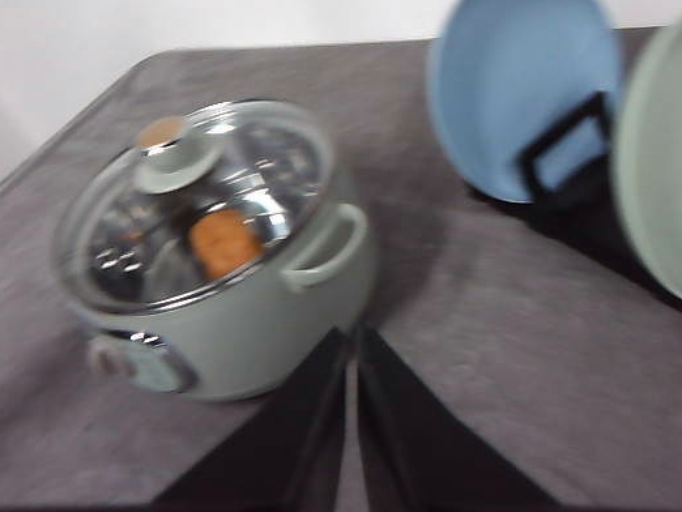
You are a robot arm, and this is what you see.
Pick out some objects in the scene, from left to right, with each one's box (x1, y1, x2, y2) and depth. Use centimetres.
- gray pot with lid: [55, 99, 376, 400]; 48.1 cm
- orange food piece: [188, 209, 263, 280]; 48.4 cm

